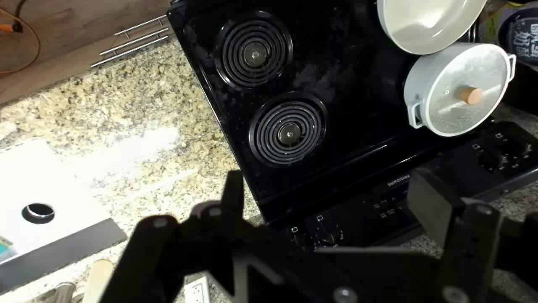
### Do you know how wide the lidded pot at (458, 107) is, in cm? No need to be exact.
about 26 cm

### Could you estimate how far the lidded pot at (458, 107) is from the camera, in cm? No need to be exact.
about 83 cm

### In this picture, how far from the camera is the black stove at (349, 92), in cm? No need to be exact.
about 84 cm

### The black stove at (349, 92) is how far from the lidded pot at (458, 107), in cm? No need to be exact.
about 30 cm

